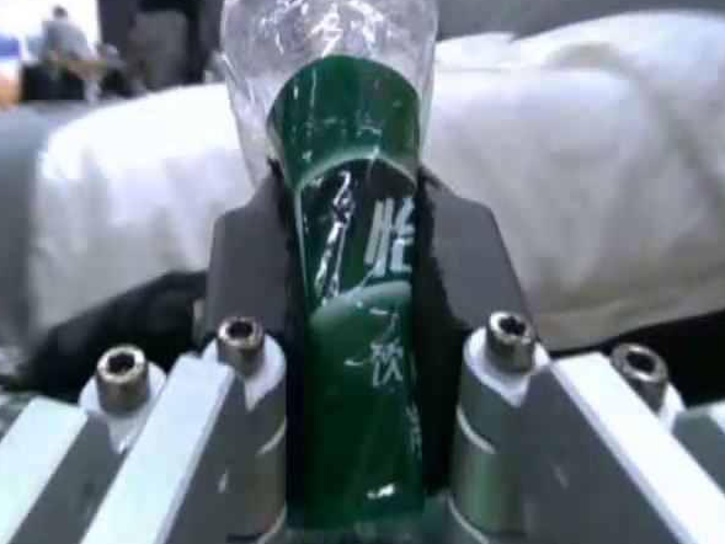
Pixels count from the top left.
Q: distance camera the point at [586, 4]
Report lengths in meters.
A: 1.035 m
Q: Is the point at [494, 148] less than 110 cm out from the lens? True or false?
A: true
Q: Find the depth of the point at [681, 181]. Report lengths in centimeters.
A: 75.8 cm
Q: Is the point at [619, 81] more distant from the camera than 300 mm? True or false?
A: true
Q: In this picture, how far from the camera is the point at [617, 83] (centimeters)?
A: 76.0 cm
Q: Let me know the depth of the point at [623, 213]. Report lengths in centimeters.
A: 73.6 cm
